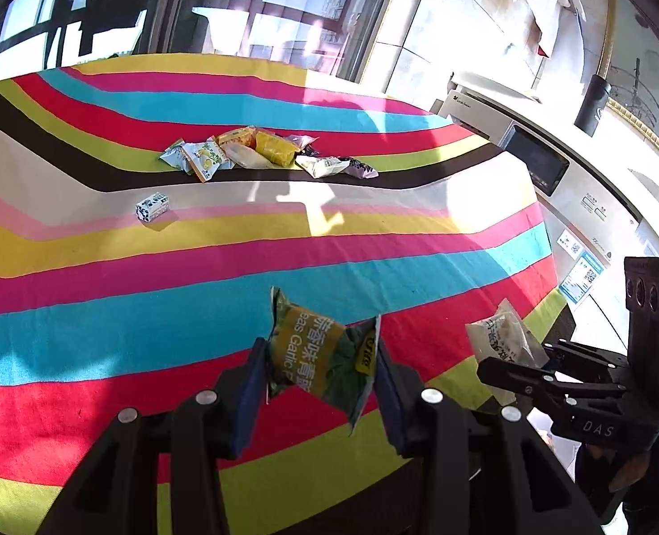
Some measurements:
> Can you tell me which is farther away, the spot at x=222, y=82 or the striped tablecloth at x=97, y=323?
spot at x=222, y=82
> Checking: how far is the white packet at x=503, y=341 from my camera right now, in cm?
16.3
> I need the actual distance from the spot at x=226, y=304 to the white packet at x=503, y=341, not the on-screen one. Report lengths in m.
0.202
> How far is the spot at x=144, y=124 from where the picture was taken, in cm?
31.0
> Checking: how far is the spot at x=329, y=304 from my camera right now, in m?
0.220
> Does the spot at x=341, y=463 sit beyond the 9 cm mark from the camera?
Yes
